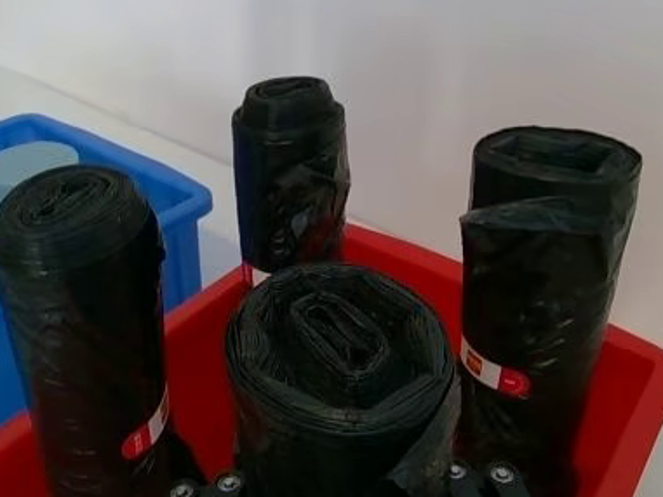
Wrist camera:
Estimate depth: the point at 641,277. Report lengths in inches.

That's 14.1 in.

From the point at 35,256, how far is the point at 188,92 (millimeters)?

My estimate is 390 mm.

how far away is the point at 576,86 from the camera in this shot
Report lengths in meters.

It's roughly 0.333 m from the lens.

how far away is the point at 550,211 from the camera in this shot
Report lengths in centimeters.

Somewhere near 18.2 cm.

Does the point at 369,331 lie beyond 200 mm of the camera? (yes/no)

No

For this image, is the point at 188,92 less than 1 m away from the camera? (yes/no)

Yes

